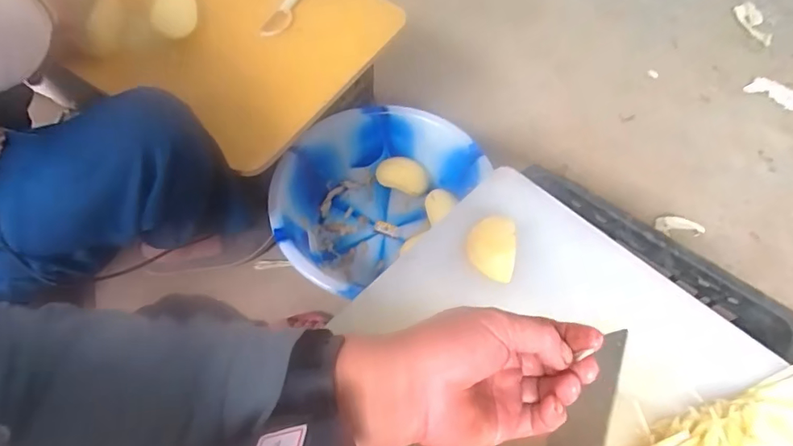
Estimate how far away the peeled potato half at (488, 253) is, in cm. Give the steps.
Edges: (497, 215), (497, 282)
Real size: about 7.6 cm
Apparent size = 282 - 215 = 67 px
Focal length: about 490 px
Depth = focal length * real size / apparent size = 490 * 7.6 / 67 = 55.6 cm
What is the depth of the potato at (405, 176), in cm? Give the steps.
Edges: (376, 168), (429, 185)
Real size: about 10.5 cm
Apparent size = sqrt((429 - 376)^2 + (185 - 168)^2) = 56 px
Depth = focal length * real size / apparent size = 490 * 10.5 / 56 = 91.9 cm
